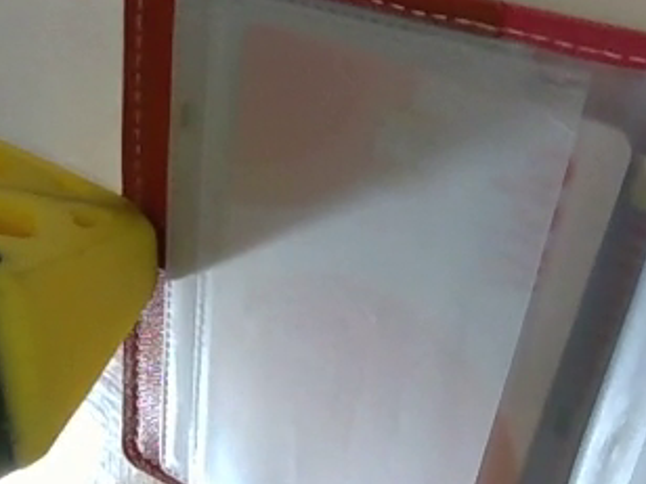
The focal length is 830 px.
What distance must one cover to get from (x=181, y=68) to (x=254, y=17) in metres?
0.016

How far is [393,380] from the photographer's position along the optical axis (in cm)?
12.1

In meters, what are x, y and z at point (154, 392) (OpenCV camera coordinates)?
(-0.033, 0.030, 0.160)

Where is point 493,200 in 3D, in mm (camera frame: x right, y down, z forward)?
(21, -5, 102)

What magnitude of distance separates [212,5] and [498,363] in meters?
0.065

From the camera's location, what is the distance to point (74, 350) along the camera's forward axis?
0.385 ft

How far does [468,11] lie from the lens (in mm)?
102

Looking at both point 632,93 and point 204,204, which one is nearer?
point 632,93

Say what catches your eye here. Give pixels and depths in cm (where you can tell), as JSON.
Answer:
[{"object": "clear pocket", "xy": [353, 254]}, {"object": "faint reddish-orange tint", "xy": [504, 474], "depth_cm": 11.4}]

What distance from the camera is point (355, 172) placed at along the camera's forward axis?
11.4 cm

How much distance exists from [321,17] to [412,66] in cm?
1.6

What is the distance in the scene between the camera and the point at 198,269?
0.138 meters

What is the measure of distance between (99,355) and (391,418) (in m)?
0.046

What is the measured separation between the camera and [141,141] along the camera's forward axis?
0.137 metres

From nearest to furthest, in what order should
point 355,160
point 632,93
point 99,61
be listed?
point 632,93, point 355,160, point 99,61

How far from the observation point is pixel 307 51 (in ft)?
0.376

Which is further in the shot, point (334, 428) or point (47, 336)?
point (334, 428)

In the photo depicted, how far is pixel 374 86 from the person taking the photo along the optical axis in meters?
0.110
